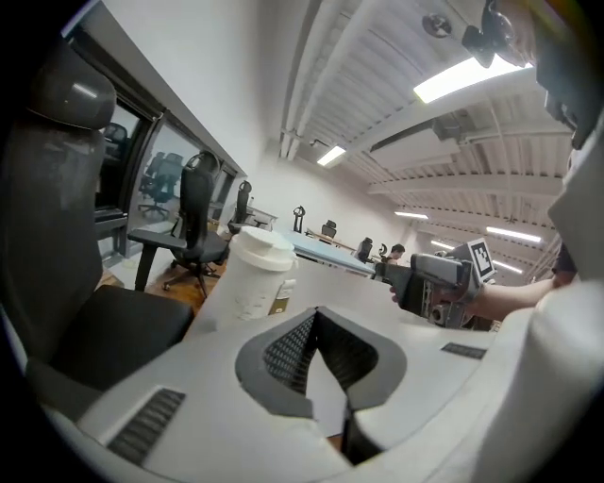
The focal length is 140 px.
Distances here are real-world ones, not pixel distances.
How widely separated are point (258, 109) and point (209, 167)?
1786 mm

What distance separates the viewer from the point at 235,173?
2.879 metres

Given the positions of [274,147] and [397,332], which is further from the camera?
[274,147]

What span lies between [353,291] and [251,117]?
255.3 centimetres

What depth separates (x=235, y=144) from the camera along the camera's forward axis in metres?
1.668

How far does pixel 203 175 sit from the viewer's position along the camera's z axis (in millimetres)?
715

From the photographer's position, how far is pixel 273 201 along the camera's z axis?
395.1cm

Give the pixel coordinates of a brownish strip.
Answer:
[280, 294]

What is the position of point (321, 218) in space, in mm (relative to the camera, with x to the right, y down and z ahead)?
(247, -558, 4473)

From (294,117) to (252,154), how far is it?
1269mm

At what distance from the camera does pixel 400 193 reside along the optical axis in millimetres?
4032

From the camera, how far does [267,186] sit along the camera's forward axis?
3.827 metres

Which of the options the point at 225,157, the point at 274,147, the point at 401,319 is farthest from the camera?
the point at 274,147

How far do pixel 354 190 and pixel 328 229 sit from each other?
1748mm

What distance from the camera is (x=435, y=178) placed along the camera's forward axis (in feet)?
7.505

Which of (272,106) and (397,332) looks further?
(272,106)

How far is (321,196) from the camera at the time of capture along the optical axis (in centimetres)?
434.0

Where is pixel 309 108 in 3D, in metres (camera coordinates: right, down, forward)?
(-0.064, -1.747, 1.546)
